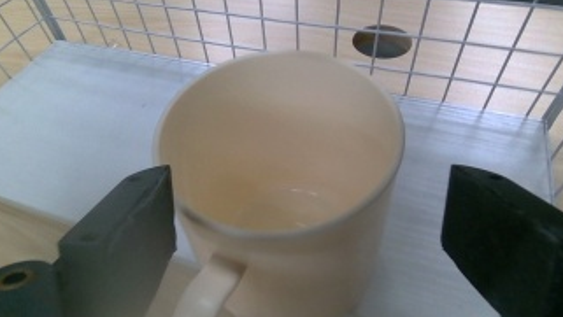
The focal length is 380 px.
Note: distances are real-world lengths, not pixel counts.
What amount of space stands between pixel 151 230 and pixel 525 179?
0.692 feet

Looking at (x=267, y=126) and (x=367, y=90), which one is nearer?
(x=367, y=90)

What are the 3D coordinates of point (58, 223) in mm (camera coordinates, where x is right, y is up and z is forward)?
(-139, -41, 233)

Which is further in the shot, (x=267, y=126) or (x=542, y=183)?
(x=542, y=183)

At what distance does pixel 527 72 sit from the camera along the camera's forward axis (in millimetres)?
285

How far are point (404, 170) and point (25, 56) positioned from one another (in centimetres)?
35.4

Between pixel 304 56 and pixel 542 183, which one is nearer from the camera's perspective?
pixel 304 56

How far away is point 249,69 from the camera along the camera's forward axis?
6.66 inches

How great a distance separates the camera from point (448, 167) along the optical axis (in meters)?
0.22

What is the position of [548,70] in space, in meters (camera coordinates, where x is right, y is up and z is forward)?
(0.197, 0.065, 0.284)

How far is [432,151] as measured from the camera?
23.0cm

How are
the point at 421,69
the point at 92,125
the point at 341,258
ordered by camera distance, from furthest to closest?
the point at 421,69 → the point at 92,125 → the point at 341,258

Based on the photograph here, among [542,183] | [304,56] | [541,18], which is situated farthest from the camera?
[541,18]

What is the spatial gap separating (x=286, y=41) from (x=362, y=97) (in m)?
0.20

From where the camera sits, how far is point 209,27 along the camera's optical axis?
1.161ft

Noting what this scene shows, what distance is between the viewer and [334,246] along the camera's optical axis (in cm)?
9.8

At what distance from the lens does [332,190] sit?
0.20 metres

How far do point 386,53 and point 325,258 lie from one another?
9.85 inches

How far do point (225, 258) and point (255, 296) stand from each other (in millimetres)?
44

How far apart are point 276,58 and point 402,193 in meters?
0.10

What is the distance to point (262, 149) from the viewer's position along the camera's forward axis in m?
0.20

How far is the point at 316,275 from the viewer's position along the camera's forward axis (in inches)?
4.81

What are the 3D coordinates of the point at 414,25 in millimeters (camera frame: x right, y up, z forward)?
(117, 117, 337)
